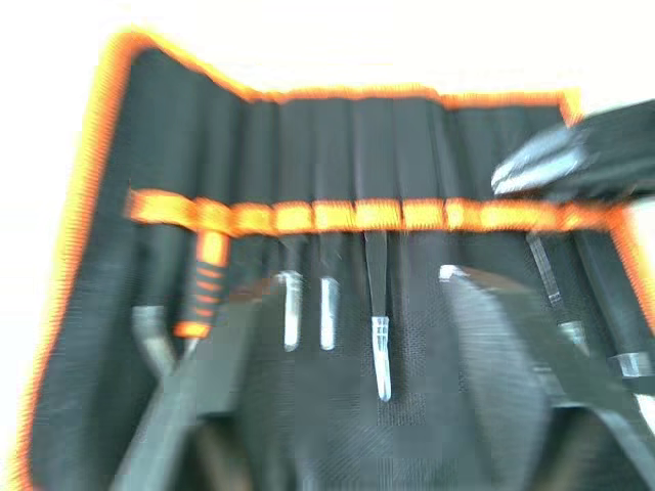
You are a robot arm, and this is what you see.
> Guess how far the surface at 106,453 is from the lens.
It's about 105 mm away.
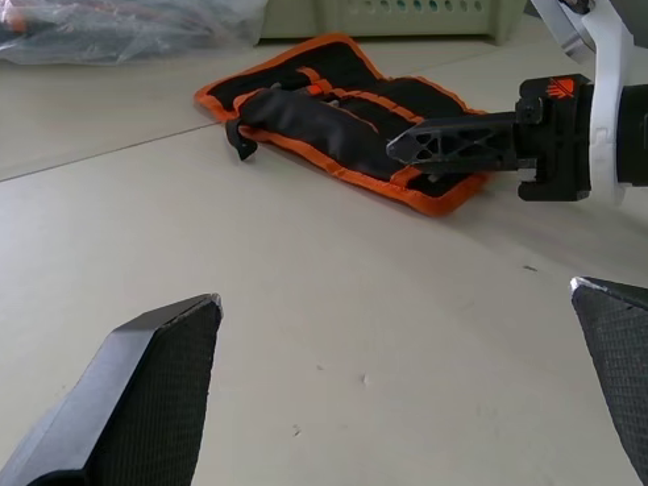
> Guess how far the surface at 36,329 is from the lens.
It's about 206 mm away.
